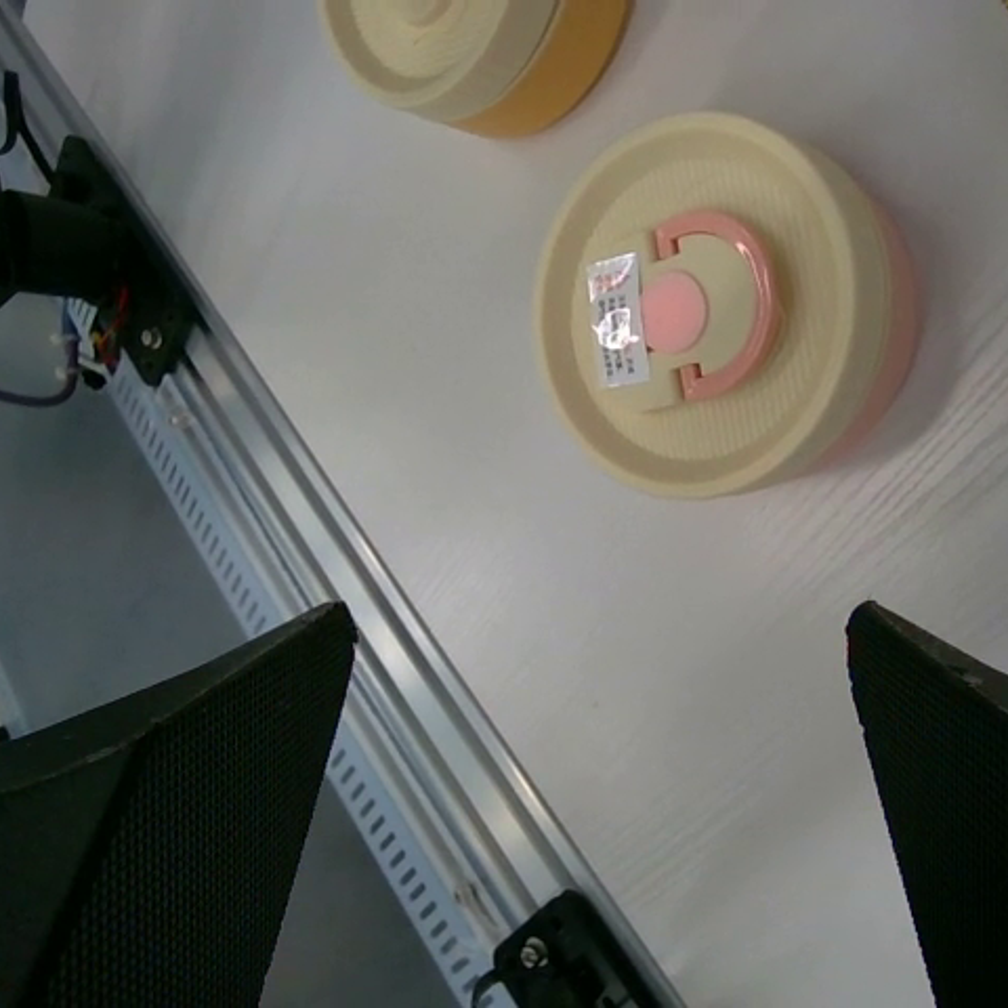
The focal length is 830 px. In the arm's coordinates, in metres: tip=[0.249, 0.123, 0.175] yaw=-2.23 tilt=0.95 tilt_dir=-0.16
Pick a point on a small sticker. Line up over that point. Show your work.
Small sticker: pixel (612, 278)
Spot straight below the gripper: (865, 538)
Gap right in the picture: about -0.064 m
Gap up in the picture: about 0.084 m
Picture right, in the arm's axes = (cos(yaw), sin(yaw)) = (cos(-2.23), sin(-2.23)) = (-0.612, -0.790)
Picture up, in the arm's axes = (-sin(yaw), cos(yaw)) = (0.790, -0.612)
Move = gap right * picture right + gap up * picture up = -0.064 * (-0.612, -0.790) + 0.084 * (0.790, -0.612) = (0.106, -0.001) m
Goal = tip + move = (0.249, 0.123) + (0.106, -0.001) = (0.355, 0.122) m
Length of the move = sqrt(0.106^2 + (-0.001)^2) = 0.106 m
Lined up before moving (within 0.02 m)? 0.106 >= 0.02, so no
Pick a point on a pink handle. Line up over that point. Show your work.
Pink handle: pixel (702, 387)
Spot straight below the gripper: (865, 538)
Gap right in the picture: about -0.033 m
Gap up in the picture: about 0.049 m
Picture right, in the arm's axes = (cos(yaw), sin(yaw)) = (cos(-2.23), sin(-2.23)) = (-0.612, -0.790)
Picture up, in the arm's axes = (-sin(yaw), cos(yaw)) = (0.790, -0.612)
Move = gap right * picture right + gap up * picture up = -0.033 * (-0.612, -0.790) + 0.049 * (0.790, -0.612) = (0.059, -0.004) m
Goal = tip + move = (0.249, 0.123) + (0.059, -0.004) = (0.308, 0.119) m
Length of the move = sqrt(0.059^2 + (-0.004)^2) = 0.059 m
Lined up before moving (within 0.02 m)? 0.059 >= 0.02, so no
